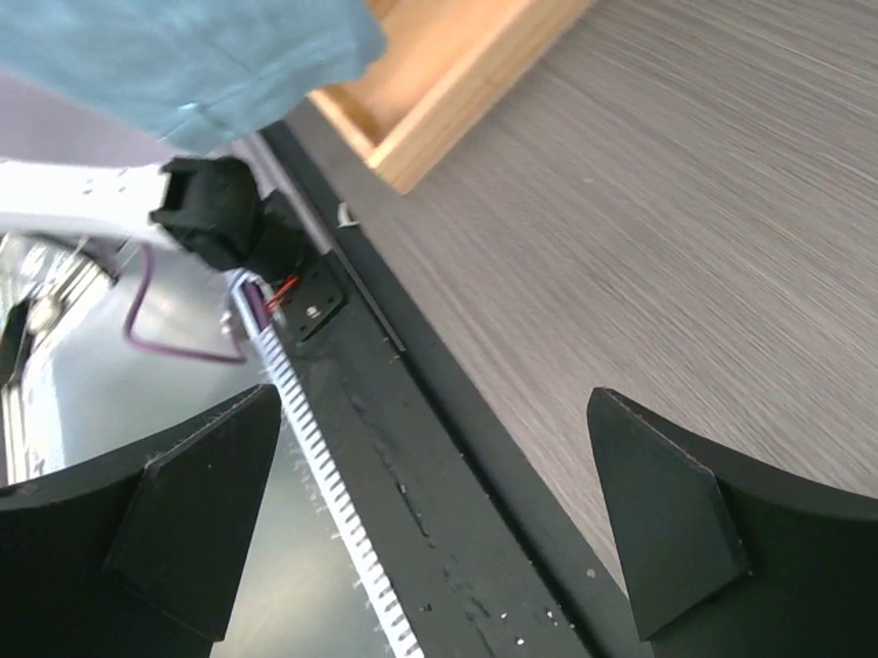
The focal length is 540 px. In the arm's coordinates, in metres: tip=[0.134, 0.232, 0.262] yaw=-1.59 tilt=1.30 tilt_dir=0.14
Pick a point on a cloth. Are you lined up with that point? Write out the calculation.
Cloth: at (199, 74)
Where the gripper would land if it went straight down: (625, 479)
Error right in the picture ≈ -0.181 m
Error up in the picture ≈ 0.233 m
Picture right, in the arm's axes = (cos(yaw), sin(yaw)) = (cos(-1.59), sin(-1.59)) = (-0.019, -1.000)
Picture up, in the arm's axes = (-sin(yaw), cos(yaw)) = (1.000, -0.019)
Move = error right × picture right + error up × picture up = -0.181 × (-0.019, -1.000) + 0.233 × (1.000, -0.019) = (0.236, 0.177) m
New position = tip + move = (0.134, 0.232) + (0.236, 0.177) = (0.370, 0.409) m
Distance to move = √(0.236² + 0.177²) = 0.295 m
Lined up (within 0.02 m)? 0.295 ≥ 0.02, so no
